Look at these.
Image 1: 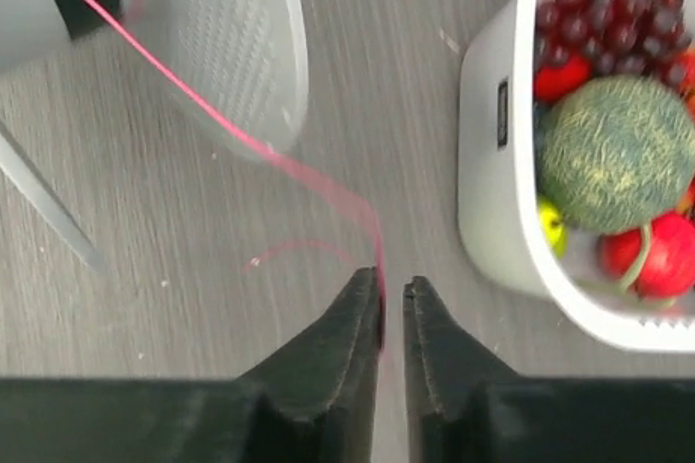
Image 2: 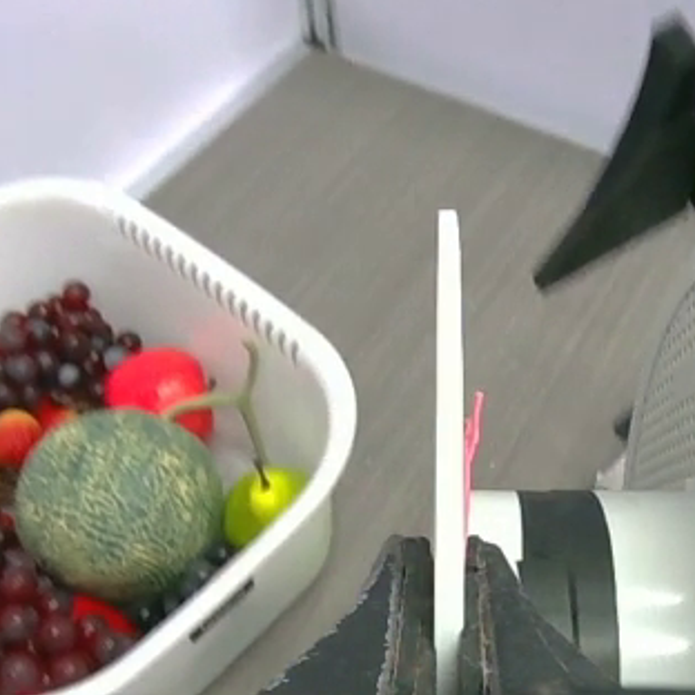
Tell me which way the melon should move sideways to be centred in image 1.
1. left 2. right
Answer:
1.
